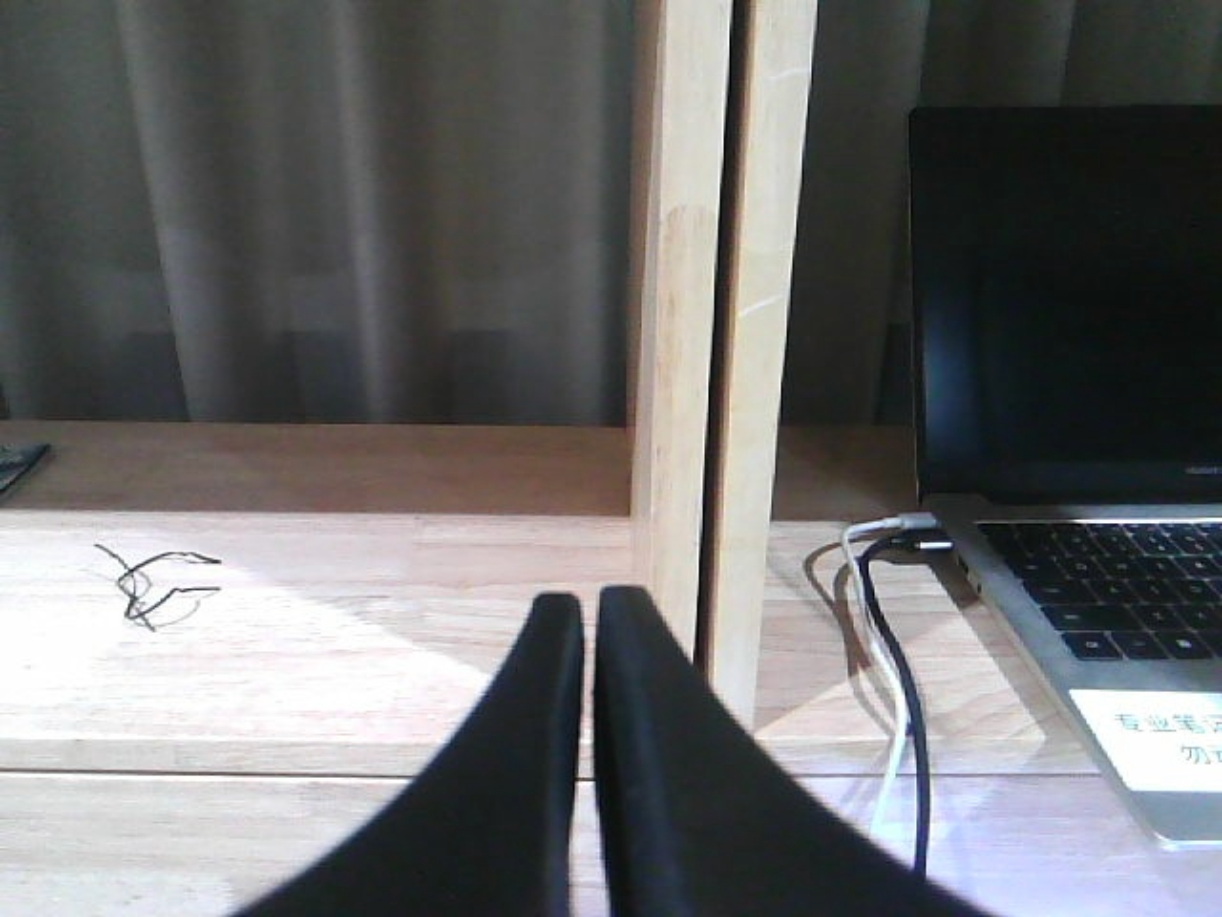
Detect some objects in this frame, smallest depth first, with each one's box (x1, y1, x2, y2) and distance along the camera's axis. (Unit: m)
- wooden post: [705, 0, 817, 724]; 0.266 m
- black wire: [857, 535, 932, 879]; 0.362 m
- black wire: [94, 543, 221, 630]; 0.446 m
- silver laptop: [909, 107, 1222, 846]; 0.519 m
- gray curtain: [783, 0, 1222, 422]; 0.610 m
- gray curtain: [0, 0, 632, 424]; 0.648 m

